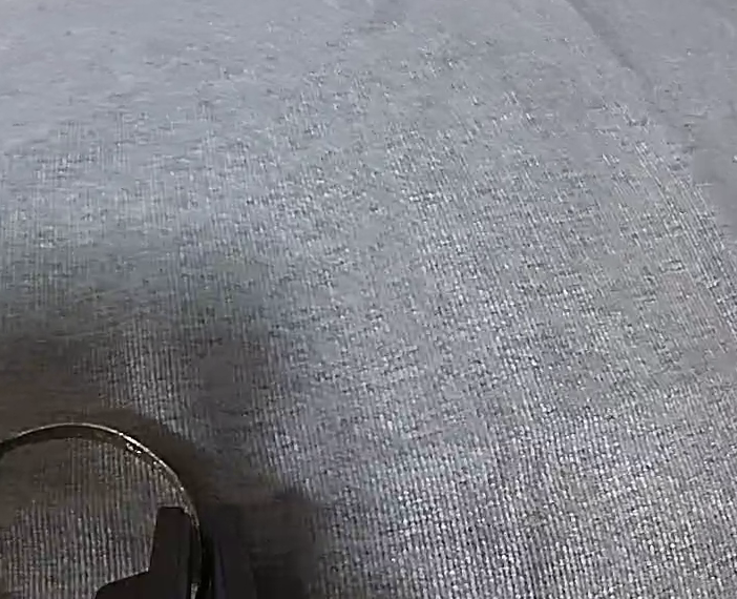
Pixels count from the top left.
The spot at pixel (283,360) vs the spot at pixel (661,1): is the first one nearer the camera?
yes
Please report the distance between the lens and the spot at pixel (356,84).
about 196 millimetres
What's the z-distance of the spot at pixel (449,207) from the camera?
about 168 millimetres
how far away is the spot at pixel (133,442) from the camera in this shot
about 127 millimetres
